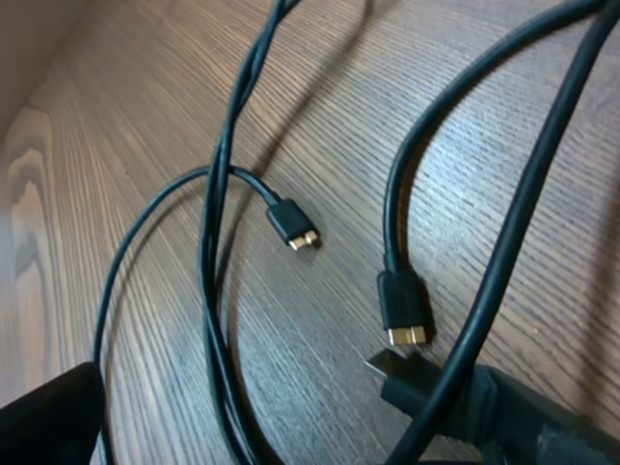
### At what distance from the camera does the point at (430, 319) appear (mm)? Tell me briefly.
Relative to the camera, the point at (430, 319) sits at a depth of 153 mm.

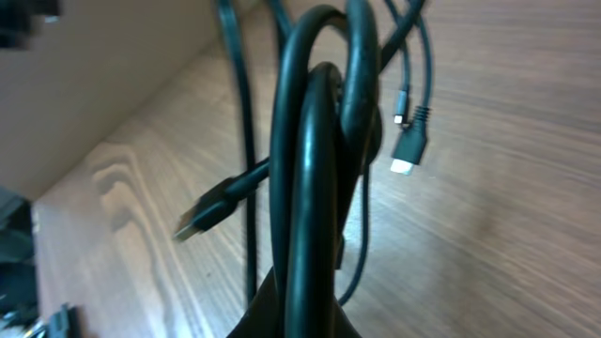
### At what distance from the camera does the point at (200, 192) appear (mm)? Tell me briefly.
Relative to the camera, the point at (200, 192) sits at a depth of 442 mm.

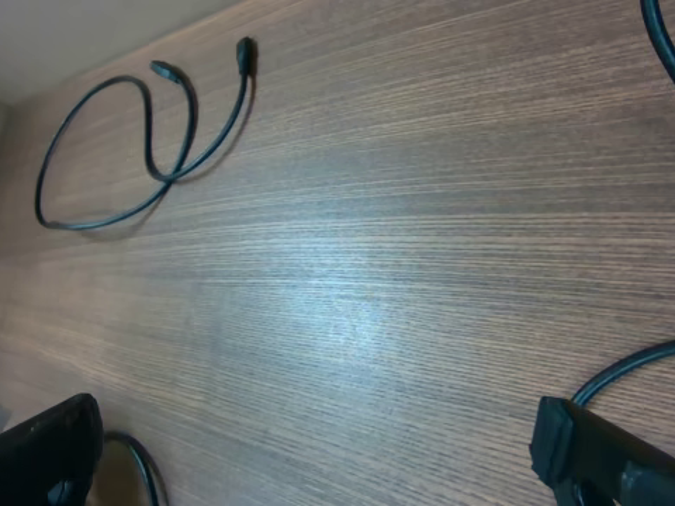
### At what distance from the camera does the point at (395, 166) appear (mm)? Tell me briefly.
Relative to the camera, the point at (395, 166) sits at a depth of 288 mm.

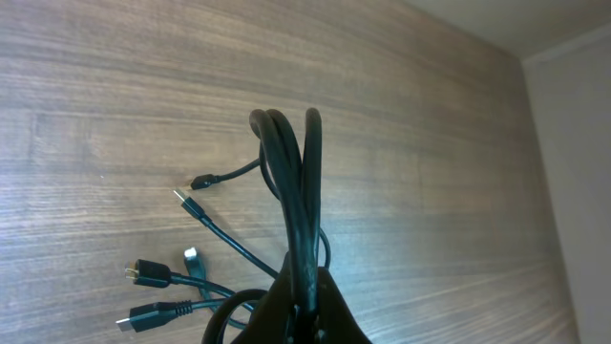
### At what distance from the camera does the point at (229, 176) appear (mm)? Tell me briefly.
Relative to the camera, the point at (229, 176) sits at a depth of 330 mm.

